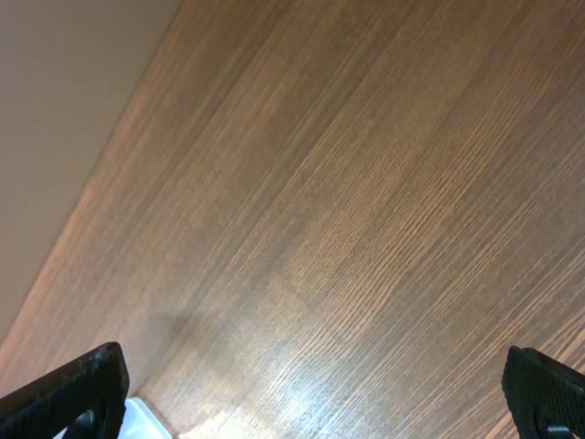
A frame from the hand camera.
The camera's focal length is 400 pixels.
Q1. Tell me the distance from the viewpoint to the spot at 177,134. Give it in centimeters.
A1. roughly 45.5 cm

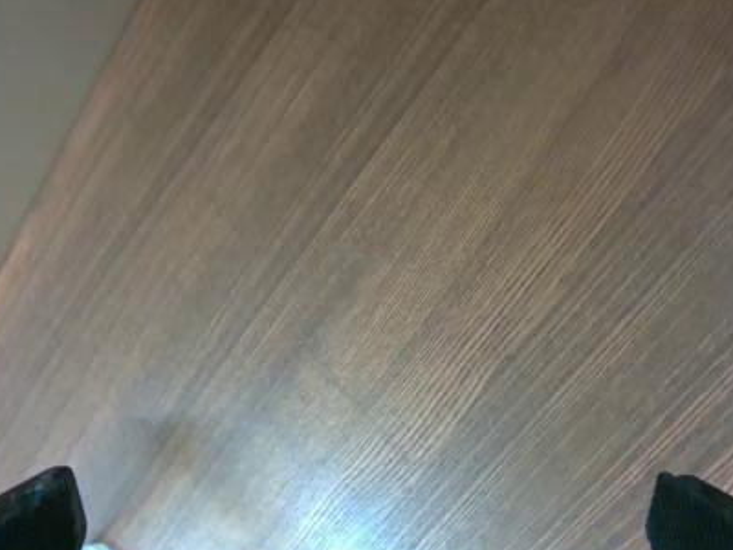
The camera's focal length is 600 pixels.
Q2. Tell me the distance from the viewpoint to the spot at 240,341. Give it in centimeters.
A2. roughly 39.9 cm

